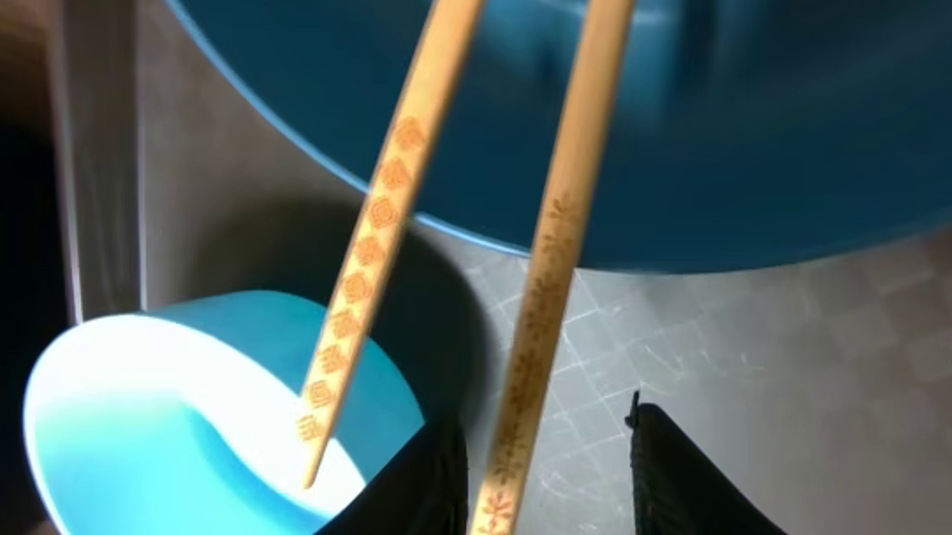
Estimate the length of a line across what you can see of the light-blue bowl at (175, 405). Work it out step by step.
True size ≈ 11.6 cm
Edge pixels: (31, 470), (415, 396)
Size in the image = sqrt((415 - 31)^2 + (470 - 396)^2) = 391 px
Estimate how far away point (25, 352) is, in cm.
20.5
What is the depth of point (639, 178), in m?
0.118
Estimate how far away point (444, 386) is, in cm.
17.7
